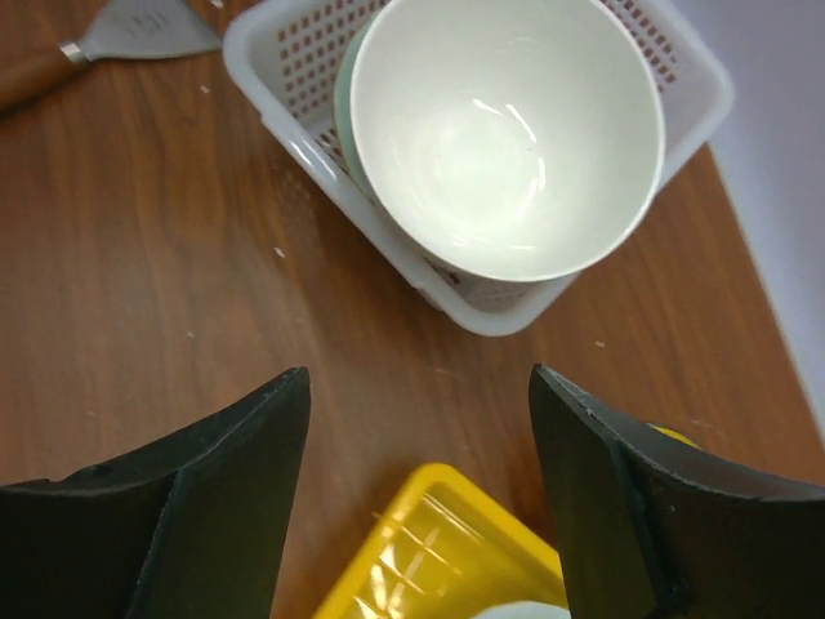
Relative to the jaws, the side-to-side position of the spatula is 22.9cm to the left.
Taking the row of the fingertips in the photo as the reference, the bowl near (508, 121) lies above it.
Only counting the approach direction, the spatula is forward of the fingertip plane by 34.8cm.
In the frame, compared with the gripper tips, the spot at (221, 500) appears lower.
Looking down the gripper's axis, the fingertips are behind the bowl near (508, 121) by 23.7cm.
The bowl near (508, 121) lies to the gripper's right.
